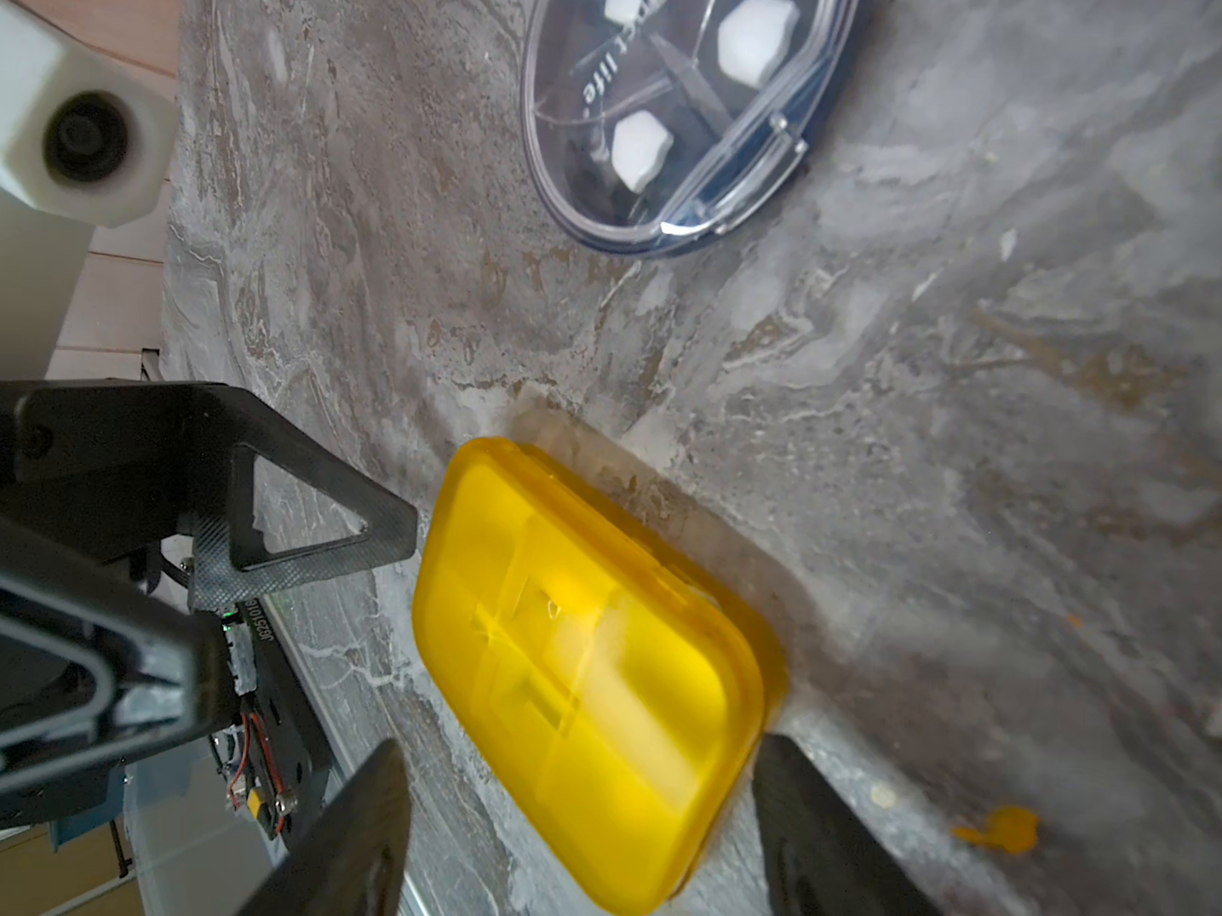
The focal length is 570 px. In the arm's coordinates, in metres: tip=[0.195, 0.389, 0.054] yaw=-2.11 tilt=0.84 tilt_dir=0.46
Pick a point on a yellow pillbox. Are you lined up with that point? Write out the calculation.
Yellow pillbox: pixel (591, 678)
Spot straight below the gripper: (663, 726)
Gap right in the picture ≈ -0.017 m
Gap up in the picture ≈ 0.004 m
Picture right, in the arm's axes = (cos(yaw), sin(yaw)) = (cos(-2.11), sin(-2.11)) = (-0.513, -0.858)
Picture up, in the arm's axes = (-sin(yaw), cos(yaw)) = (0.858, -0.513)
Move = gap right * picture right + gap up * picture up = -0.017 * (-0.513, -0.858) + 0.004 * (0.858, -0.513) = (0.012, 0.013) m
Target = tip + move = (0.195, 0.389) + (0.012, 0.013) = (0.207, 0.402) m
Distance to move = sqrt(0.012^2 + 0.013^2) = 0.018 m
Lined up (within 0.02 m)? 0.018 < 0.02, so yes
